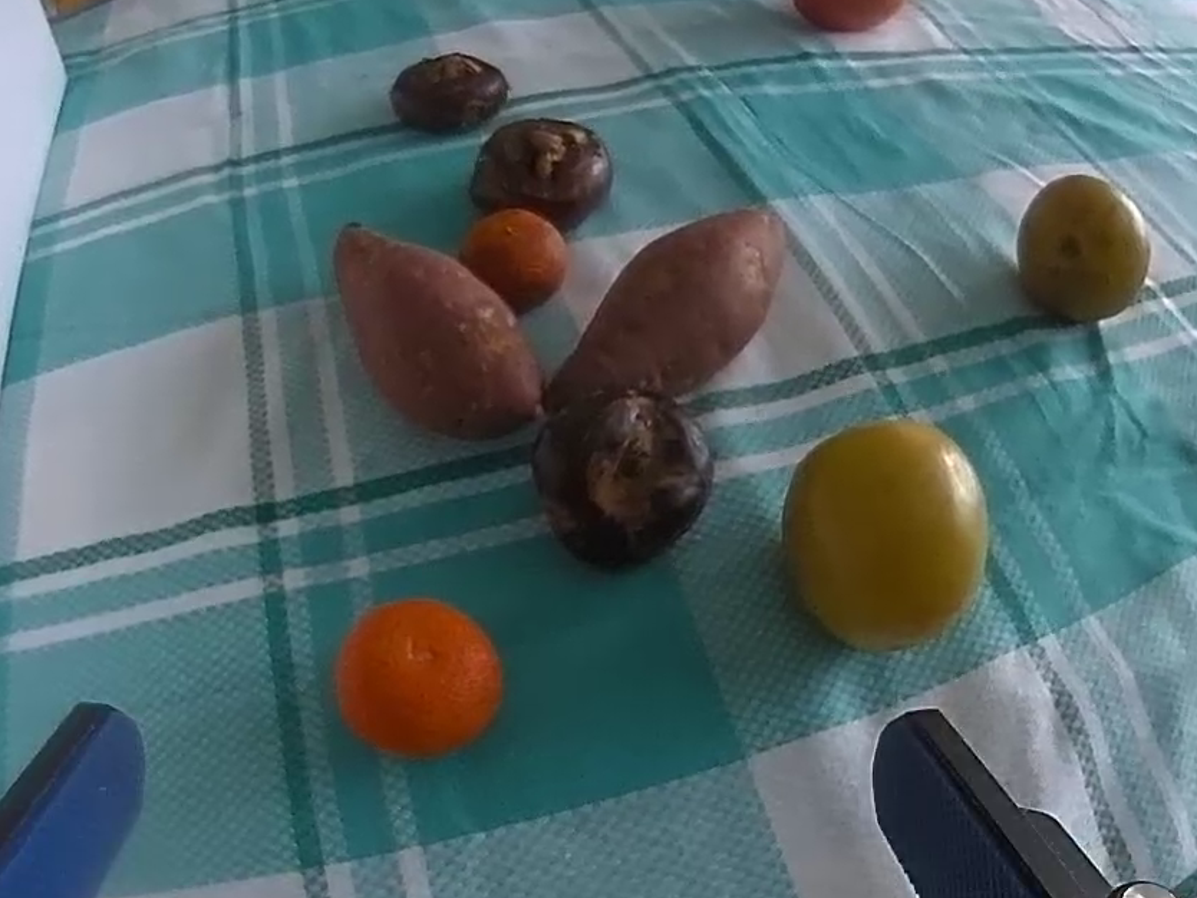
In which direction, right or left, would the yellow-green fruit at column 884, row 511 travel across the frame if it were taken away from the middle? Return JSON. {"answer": "right"}
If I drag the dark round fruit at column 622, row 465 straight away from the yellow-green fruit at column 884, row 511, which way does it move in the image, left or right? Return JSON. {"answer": "left"}
